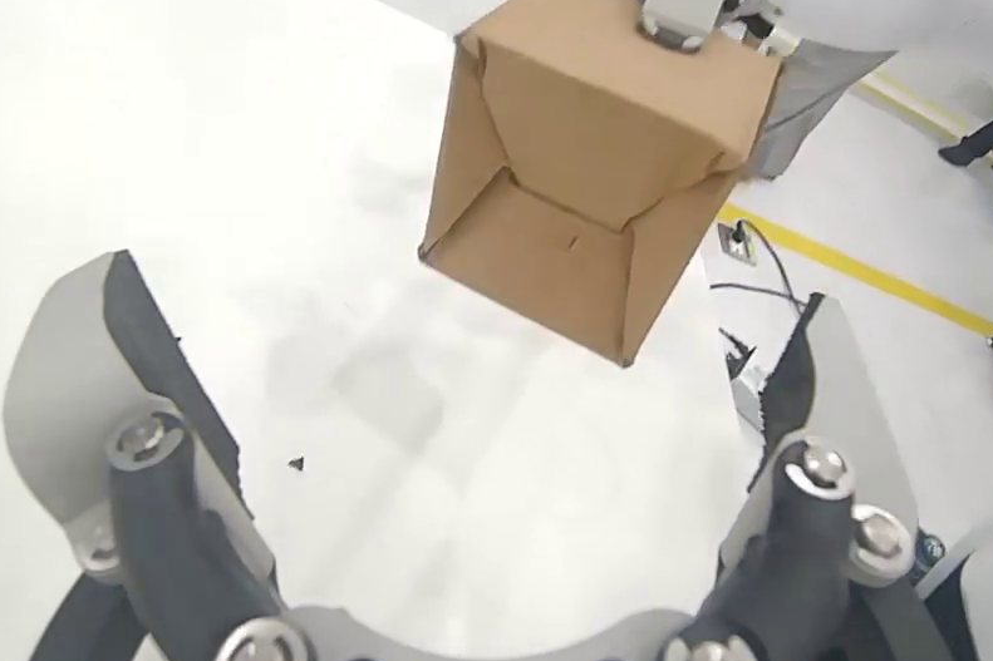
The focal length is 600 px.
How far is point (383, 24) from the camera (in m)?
0.548
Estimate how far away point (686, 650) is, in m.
0.058
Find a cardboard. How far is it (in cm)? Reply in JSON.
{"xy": [591, 153], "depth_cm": 16.4}
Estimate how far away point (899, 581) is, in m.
0.076
